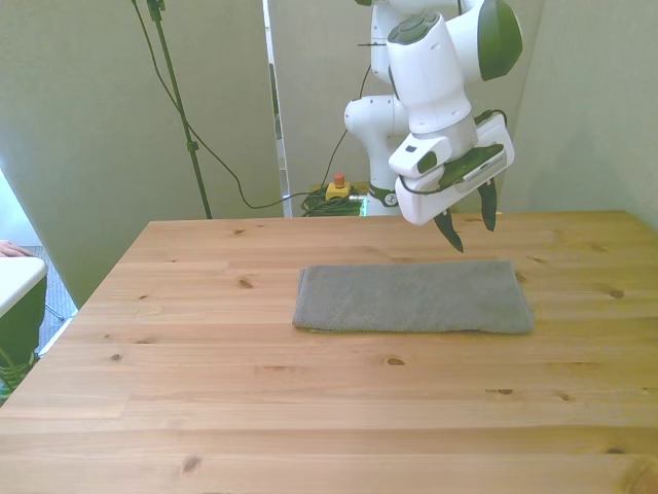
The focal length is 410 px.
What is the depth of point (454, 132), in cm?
53.9
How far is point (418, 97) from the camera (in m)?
0.519
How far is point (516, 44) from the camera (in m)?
0.542
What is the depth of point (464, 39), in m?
0.547
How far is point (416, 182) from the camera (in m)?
0.565
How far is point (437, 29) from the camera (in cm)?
48.7
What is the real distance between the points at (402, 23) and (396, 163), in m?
0.177
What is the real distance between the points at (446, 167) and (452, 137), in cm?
5.1
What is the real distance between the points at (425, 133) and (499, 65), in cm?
13.7
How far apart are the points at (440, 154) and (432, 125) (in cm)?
4.1
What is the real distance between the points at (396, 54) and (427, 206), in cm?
21.1
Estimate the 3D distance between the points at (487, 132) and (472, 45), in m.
0.119
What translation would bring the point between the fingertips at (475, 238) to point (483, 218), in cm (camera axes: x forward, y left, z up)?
0.1, -1.4, 3.3
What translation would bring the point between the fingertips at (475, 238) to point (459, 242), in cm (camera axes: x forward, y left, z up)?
-2.6, 3.6, -0.7
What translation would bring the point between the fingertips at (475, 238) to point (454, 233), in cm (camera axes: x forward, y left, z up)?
-3.6, 4.6, 0.7
